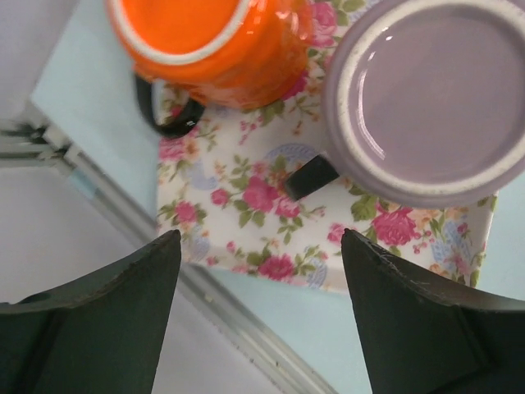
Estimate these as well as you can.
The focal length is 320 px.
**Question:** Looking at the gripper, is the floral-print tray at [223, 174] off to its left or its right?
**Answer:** Left

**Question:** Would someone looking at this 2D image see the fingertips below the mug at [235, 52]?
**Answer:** Yes

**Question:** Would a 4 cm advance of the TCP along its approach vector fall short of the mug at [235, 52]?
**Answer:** Yes

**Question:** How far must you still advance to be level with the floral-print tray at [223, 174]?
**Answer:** 0.080 m

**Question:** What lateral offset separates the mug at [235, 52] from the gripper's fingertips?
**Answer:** 0.010 m to the left

